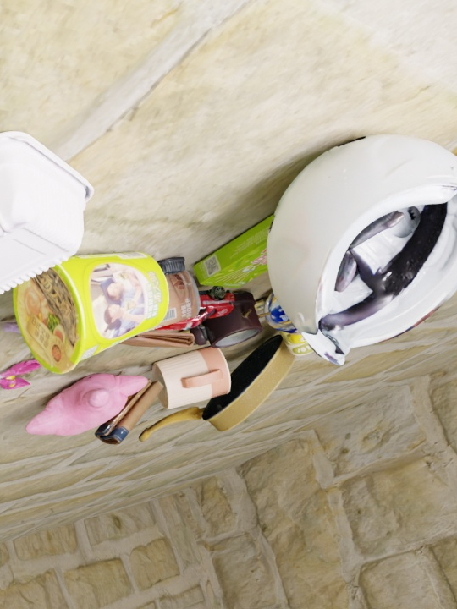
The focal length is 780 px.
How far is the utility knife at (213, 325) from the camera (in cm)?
113.5
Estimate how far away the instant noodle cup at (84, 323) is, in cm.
75.4
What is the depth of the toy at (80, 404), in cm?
119.1
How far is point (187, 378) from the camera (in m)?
1.20
